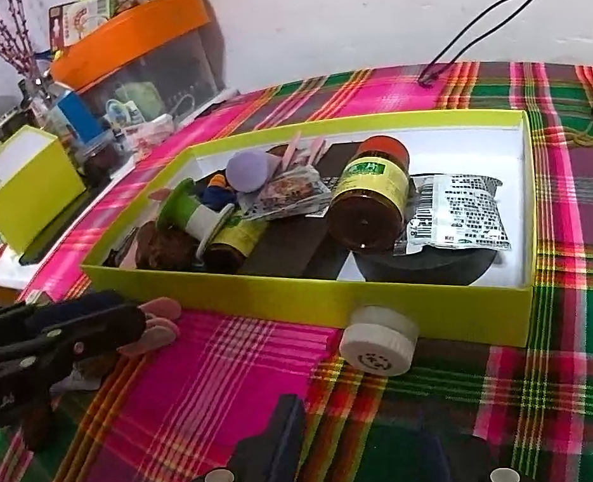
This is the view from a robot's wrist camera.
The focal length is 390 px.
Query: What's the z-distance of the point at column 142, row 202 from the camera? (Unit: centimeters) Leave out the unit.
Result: 30.5
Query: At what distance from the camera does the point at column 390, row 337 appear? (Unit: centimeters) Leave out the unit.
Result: 12.8
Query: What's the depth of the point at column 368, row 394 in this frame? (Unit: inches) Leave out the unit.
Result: 5.5
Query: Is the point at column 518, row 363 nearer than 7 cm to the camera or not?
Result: nope
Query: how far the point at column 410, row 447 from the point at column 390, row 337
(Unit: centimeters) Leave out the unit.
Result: 4.0
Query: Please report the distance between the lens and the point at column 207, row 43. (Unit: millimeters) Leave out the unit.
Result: 674
